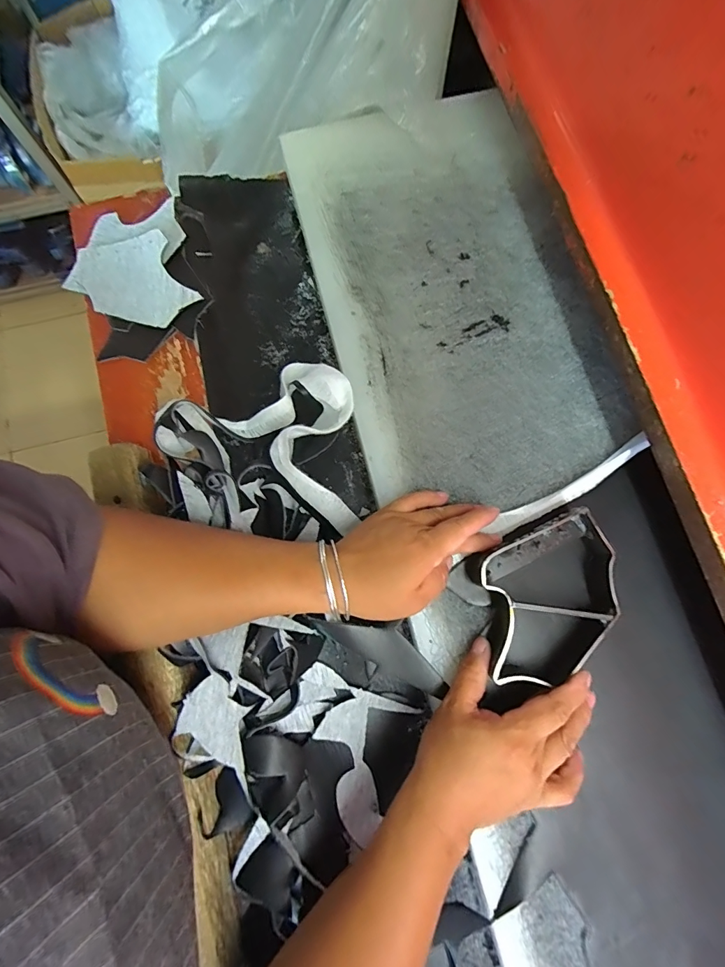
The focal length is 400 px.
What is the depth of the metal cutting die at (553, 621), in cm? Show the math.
Endpoints: (584, 507), (490, 708)
True size ~ 18.5 cm
Size in pixels = sqrt((584 - 490)**2 + (708 - 507)**2) = 222 px
Distance = focal length * true size / size in pixels = 400 * 18.5 / 222 = 33.3 cm
